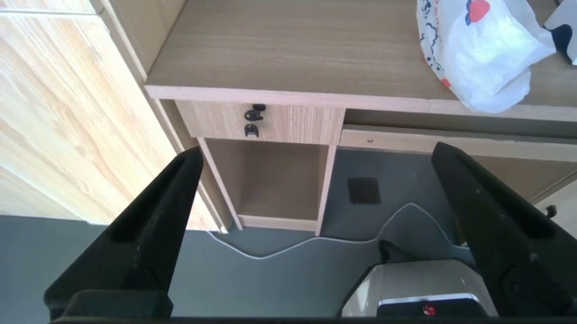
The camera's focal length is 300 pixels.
**Question:** If I'm looking through this camera, how far away is the spot at pixel (x=97, y=256)? [inches]
**Answer:** 3.0 inches

**Question:** How much distance separates the camera from the spot at pixel (x=408, y=199)? [inches]
**Answer:** 45.0 inches

**Question:** If you stretched a string from the spot at pixel (x=328, y=177) straight to the spot at pixel (x=26, y=87), how long would it be? [inches]
**Answer:** 23.8 inches

**Question:** camera to the spot at pixel (x=558, y=292) longer than camera to the spot at pixel (x=328, y=177)? Write 1 for yes and 0 for no.
**Answer:** 0

**Question:** Say which is nearer to the lens: the spot at pixel (x=213, y=186) or the spot at pixel (x=187, y=65).
**Answer:** The spot at pixel (x=187, y=65)

**Question:** Tell me the distance between the camera and the spot at pixel (x=26, y=87). [inches]
**Answer:** 19.7 inches

**Question:** What is the Euclidean distance between the spot at pixel (x=97, y=256) and the spot at pixel (x=558, y=292)? [inches]
**Answer:** 4.4 inches

